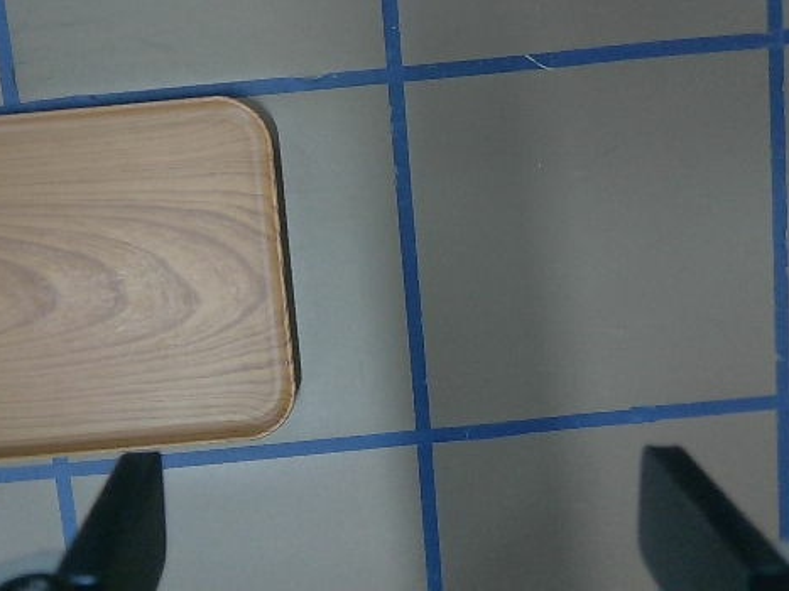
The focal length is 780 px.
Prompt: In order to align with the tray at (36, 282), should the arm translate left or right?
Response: Pretty sure it's left.

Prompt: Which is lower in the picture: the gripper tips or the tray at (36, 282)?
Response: In the picture, the gripper tips appear lower than the tray at (36, 282).

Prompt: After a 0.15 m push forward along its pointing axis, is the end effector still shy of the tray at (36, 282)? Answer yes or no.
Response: yes

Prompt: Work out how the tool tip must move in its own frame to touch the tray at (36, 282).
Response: The gripper should go 0.210 m to the left, 0.043 m down and 0.345 m forward.

